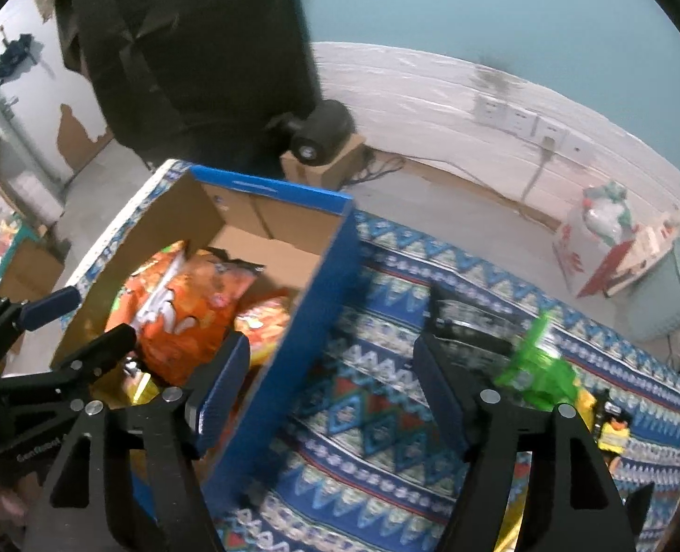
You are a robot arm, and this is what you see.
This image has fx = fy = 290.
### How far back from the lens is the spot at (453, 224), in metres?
0.787 m

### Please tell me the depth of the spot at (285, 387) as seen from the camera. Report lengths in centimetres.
22.3 cm

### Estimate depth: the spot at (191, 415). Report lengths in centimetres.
6.6 cm

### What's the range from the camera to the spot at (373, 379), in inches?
10.0 in

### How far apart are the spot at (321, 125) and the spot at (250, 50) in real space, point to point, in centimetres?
31.0 cm

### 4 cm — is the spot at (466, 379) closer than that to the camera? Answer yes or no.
no

